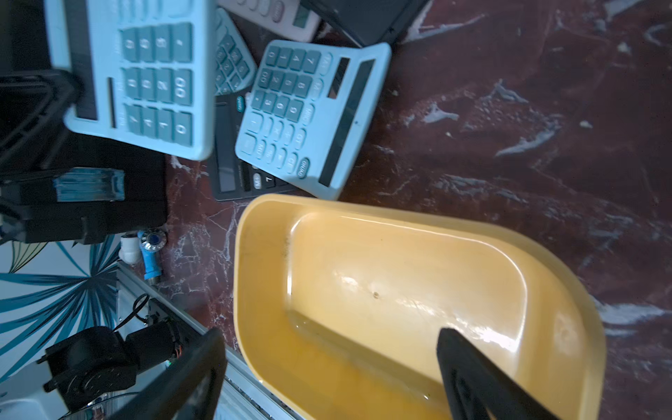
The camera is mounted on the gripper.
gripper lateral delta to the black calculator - left by 0.110 m
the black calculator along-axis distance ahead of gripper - 0.200 m
